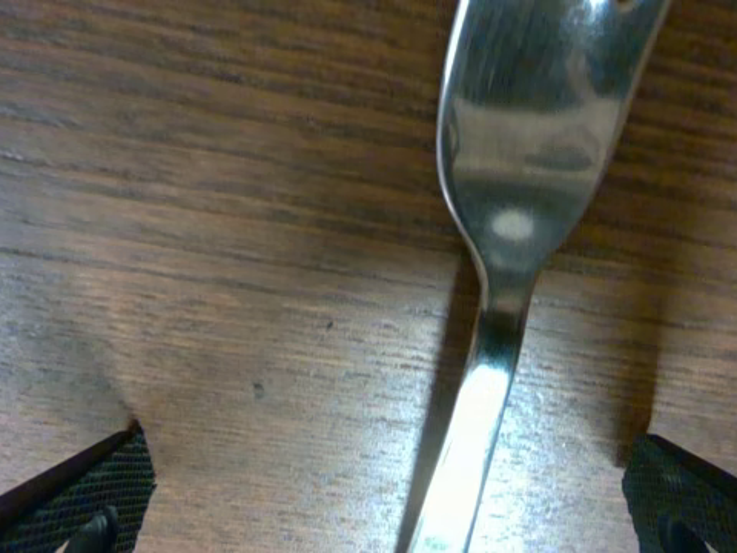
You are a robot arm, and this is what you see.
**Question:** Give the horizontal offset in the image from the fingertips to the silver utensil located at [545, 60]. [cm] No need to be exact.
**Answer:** right 2 centimetres

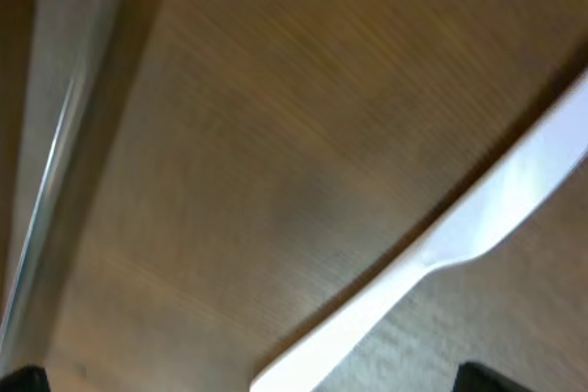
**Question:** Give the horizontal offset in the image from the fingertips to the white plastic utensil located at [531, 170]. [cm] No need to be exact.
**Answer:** right 9 centimetres

